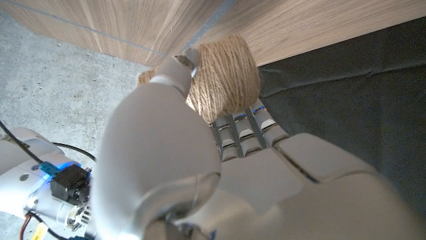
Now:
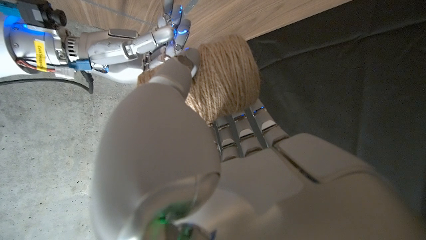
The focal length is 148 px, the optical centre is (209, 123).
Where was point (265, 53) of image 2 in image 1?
[270, 81]
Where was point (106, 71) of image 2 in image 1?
moved
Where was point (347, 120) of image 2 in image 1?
[366, 160]
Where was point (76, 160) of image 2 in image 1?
hidden
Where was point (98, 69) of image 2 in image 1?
moved
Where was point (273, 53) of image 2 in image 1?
[279, 82]
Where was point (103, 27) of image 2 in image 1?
[113, 53]
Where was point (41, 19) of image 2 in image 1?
moved
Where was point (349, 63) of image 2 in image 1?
[362, 97]
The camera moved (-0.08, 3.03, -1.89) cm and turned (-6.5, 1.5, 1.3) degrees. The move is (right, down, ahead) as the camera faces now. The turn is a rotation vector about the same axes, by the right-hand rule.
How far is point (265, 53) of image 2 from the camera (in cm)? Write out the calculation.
In image 1: (270, 81)
Lens distortion: small, but non-square pixels can throw off triangulation
Depth by eye ≈ 50.8 cm
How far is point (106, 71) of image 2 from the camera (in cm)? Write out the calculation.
In image 1: it moved, so can't triangulate
Depth by eye ≈ 24.8 cm
